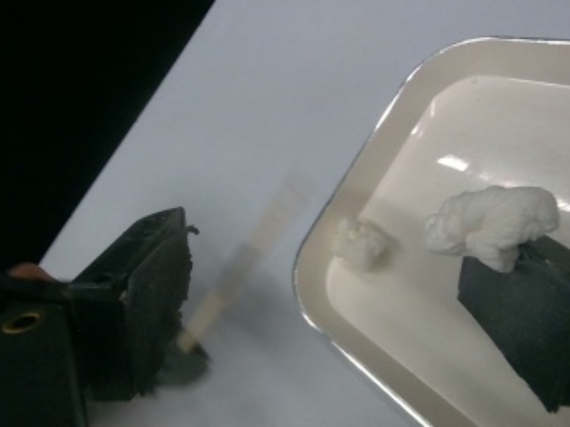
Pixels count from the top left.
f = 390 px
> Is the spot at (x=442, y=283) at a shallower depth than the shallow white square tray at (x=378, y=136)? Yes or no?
yes
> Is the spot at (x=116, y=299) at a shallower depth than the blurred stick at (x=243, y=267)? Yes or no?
yes
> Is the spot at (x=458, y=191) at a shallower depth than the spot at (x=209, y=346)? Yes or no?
yes
